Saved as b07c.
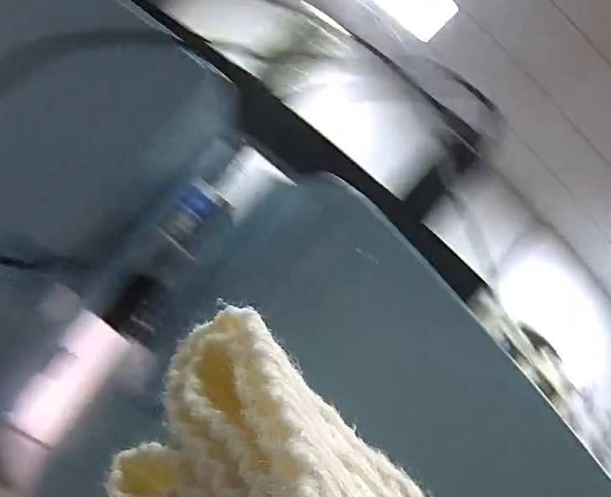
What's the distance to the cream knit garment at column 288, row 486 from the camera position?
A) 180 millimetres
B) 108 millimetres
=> B
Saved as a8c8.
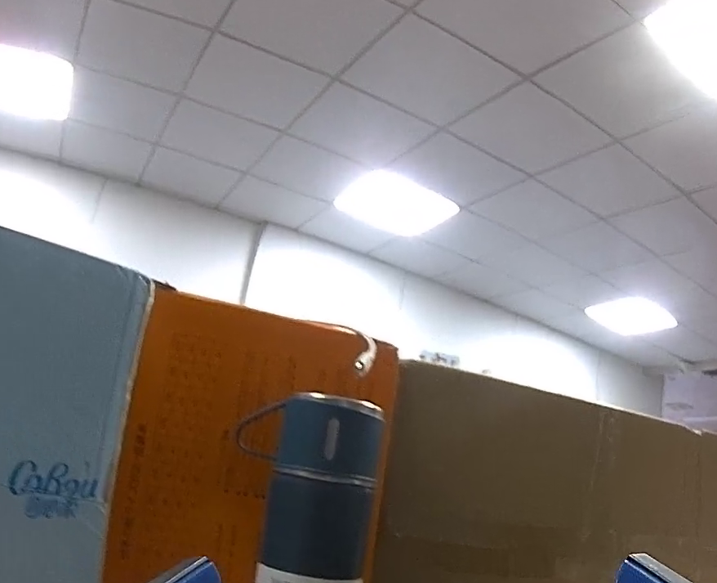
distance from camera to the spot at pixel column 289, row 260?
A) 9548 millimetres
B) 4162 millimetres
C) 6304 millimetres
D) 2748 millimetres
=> B
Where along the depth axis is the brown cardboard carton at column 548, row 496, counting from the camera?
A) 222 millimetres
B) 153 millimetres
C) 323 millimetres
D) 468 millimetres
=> D
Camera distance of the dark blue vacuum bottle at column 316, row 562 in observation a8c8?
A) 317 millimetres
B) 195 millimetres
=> A
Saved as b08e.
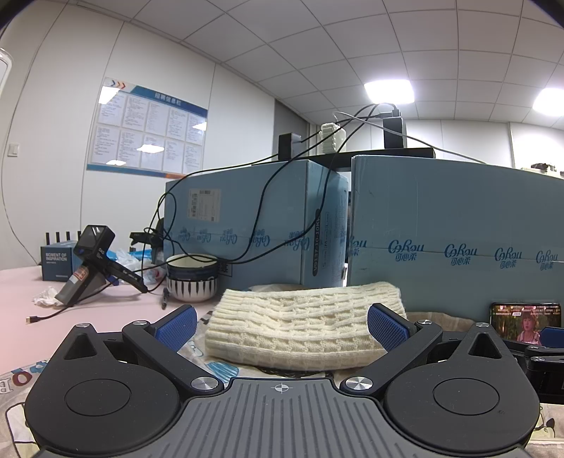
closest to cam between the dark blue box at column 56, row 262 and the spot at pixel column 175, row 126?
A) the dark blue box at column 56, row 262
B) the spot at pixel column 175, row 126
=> A
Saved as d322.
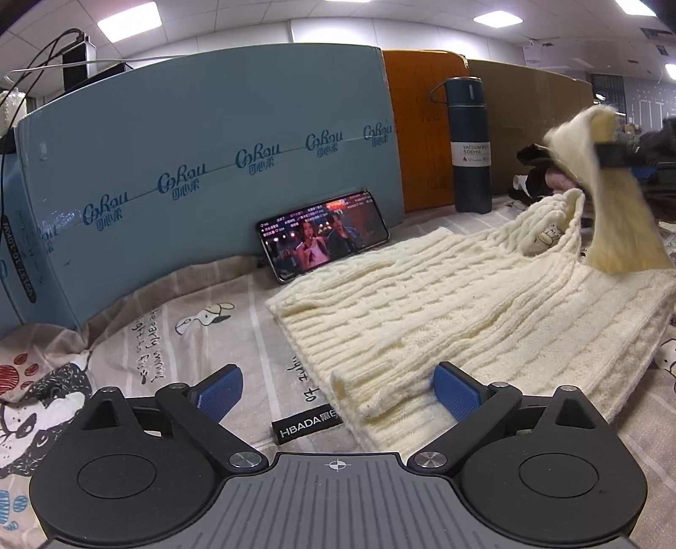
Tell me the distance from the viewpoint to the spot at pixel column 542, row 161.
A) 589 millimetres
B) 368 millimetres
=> B
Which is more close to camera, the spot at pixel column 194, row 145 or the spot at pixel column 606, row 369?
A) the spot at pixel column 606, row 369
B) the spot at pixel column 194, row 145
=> A
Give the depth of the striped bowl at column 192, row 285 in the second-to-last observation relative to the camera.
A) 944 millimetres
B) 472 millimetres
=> B
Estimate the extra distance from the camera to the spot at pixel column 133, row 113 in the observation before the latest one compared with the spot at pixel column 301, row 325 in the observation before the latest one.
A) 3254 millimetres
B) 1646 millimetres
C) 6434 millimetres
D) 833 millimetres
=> B
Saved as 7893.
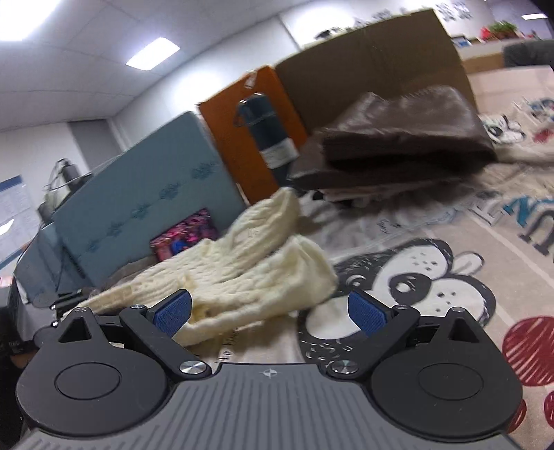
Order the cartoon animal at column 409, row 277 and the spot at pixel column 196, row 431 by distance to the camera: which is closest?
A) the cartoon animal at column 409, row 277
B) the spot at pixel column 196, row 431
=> B
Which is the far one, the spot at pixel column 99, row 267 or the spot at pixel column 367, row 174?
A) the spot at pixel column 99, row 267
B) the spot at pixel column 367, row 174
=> A
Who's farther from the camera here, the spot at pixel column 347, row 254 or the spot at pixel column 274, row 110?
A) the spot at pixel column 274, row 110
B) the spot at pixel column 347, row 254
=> A
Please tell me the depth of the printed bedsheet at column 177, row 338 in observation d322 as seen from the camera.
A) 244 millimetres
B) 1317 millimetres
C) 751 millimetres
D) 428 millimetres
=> A
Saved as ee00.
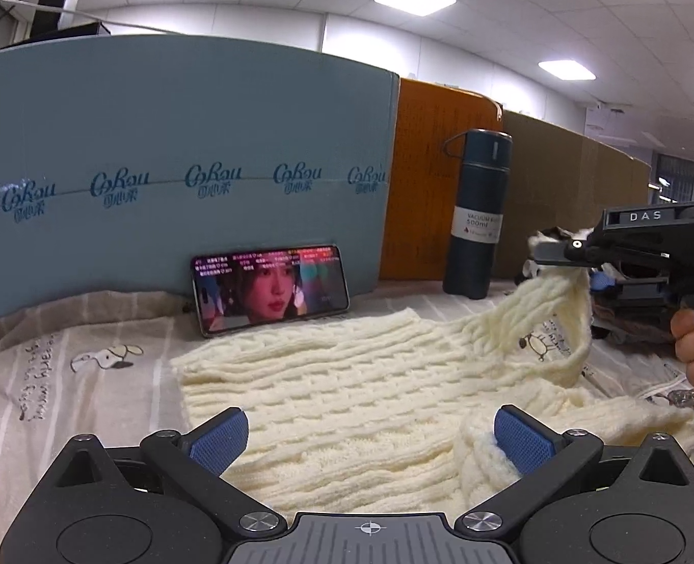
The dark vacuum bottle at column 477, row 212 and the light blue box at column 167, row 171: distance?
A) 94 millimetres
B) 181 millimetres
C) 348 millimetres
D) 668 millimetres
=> C
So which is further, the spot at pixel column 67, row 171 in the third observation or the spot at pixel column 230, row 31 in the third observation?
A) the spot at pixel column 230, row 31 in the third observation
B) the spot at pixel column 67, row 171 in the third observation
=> A
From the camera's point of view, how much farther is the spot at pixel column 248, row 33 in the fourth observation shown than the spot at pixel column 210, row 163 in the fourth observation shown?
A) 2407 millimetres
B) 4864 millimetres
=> A
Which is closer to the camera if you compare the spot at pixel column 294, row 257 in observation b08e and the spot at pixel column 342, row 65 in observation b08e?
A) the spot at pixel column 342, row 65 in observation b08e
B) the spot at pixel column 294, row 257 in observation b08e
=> B
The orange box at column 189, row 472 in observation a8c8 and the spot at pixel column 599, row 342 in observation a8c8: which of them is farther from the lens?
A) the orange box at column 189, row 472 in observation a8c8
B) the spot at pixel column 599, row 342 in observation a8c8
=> B
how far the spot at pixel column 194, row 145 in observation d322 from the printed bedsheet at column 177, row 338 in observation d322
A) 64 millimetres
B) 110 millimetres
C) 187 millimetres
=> C
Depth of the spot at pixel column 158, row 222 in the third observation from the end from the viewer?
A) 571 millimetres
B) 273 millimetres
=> B
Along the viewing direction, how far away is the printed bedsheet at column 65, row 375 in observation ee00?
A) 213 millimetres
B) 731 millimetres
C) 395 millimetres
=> A
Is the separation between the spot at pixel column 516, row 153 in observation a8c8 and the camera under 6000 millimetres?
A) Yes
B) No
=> A
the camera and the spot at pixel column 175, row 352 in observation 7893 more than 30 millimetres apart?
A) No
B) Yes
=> B
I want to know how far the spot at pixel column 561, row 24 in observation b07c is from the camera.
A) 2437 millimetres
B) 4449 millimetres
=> A
